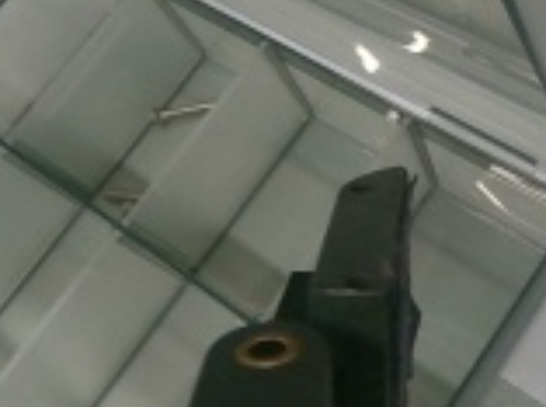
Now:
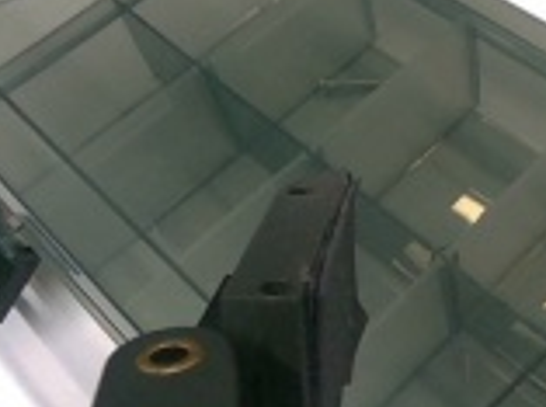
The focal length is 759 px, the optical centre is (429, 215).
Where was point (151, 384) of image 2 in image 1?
on the gripper
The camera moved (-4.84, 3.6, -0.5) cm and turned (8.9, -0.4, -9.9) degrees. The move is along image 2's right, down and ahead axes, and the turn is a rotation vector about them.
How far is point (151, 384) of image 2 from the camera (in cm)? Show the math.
Same point in image 1: it moves with the camera, so can't triangulate
Estimated depth: about 6.7 cm
